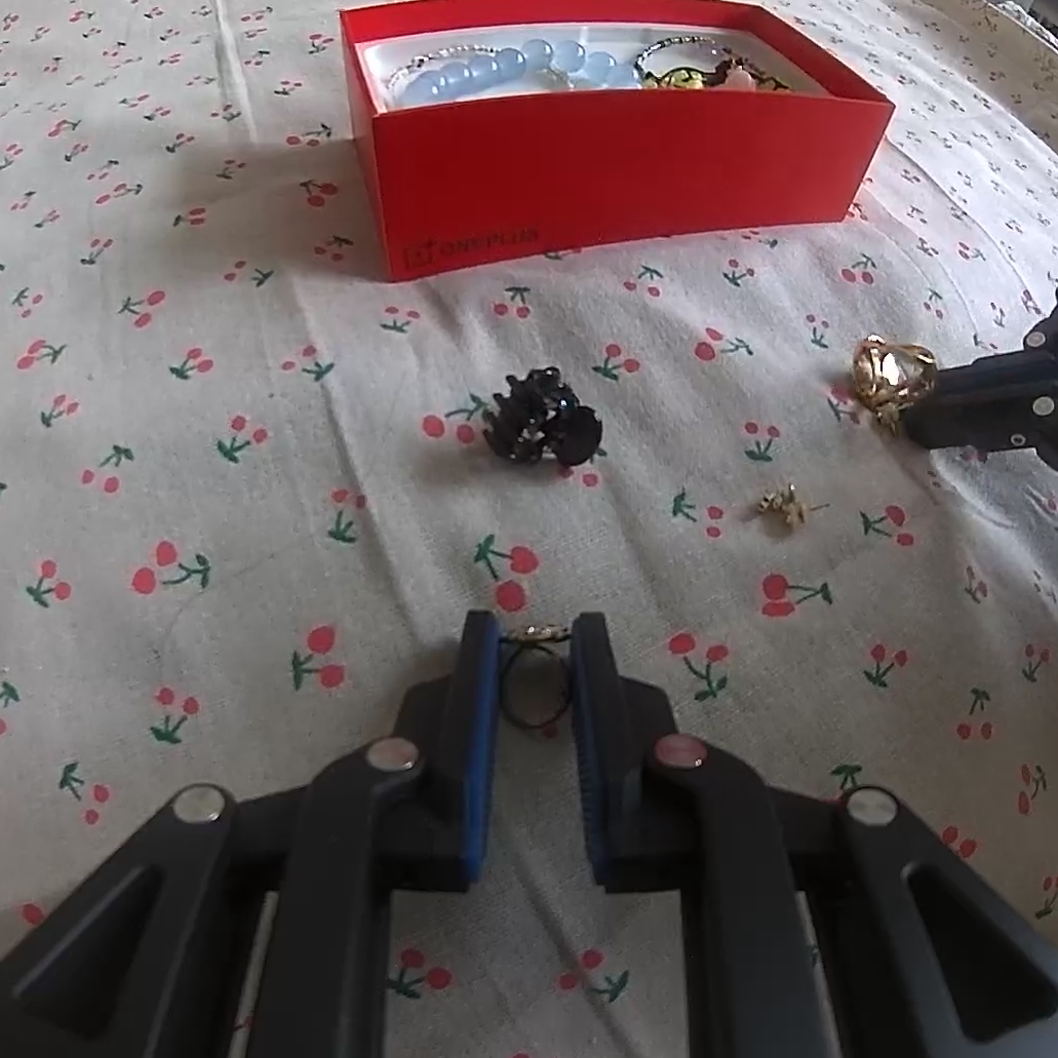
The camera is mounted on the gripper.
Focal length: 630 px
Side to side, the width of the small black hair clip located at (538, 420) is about 25 millimeters.
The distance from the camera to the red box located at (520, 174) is 159 millimeters.
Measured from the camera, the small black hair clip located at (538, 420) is 141 millimeters away.
